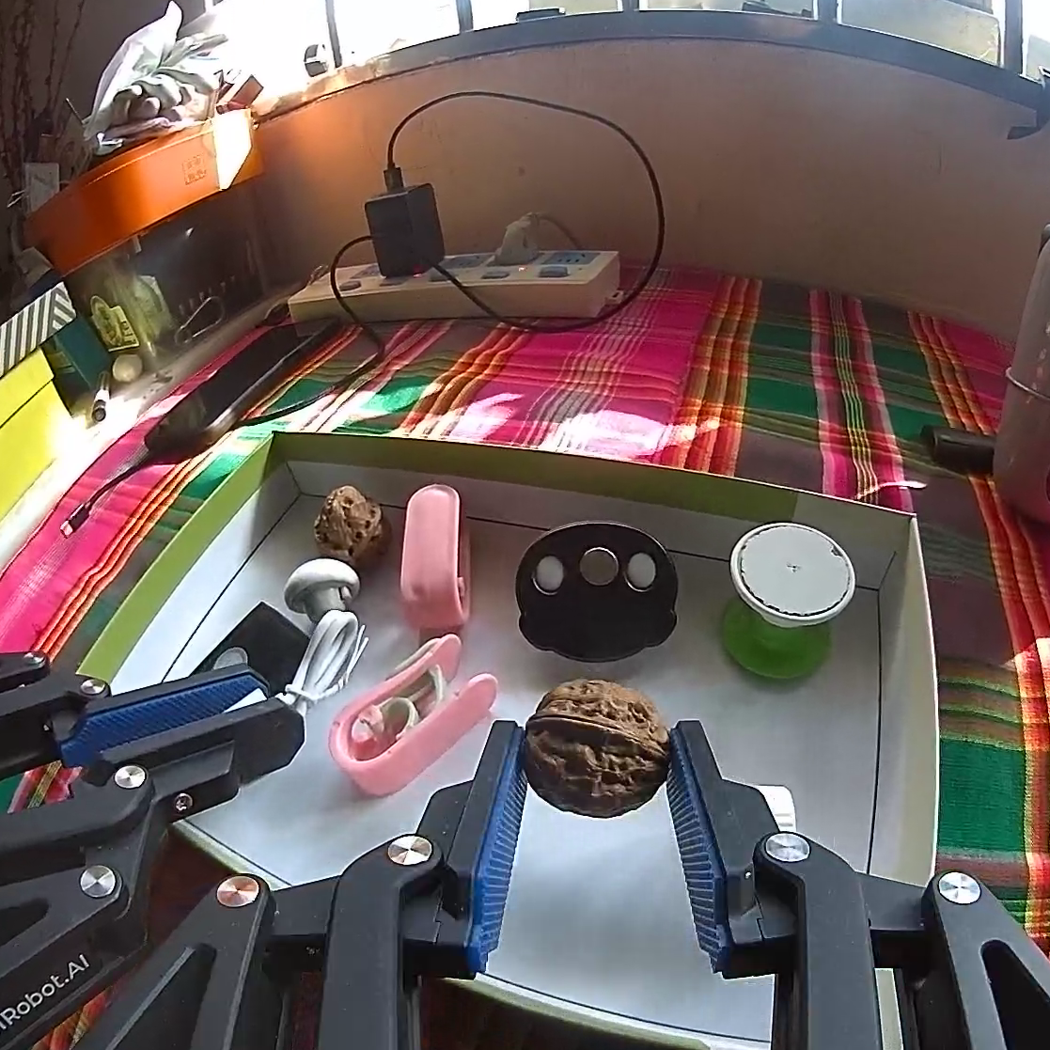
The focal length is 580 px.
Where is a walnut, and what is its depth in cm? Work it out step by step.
Location: (596, 737)
Opposite edges: (525, 748), (667, 748)
Apparent size = 667 - 525 = 142 px
Actual size ~ 2.8 cm
Distance from the camera = focal length * actual size / apparent size = 580 * 2.8 / 142 = 11.4 cm
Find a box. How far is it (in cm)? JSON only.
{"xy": [596, 941], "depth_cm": 11.9}
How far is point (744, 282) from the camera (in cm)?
37.6
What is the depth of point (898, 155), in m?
0.27
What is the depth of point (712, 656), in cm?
16.8
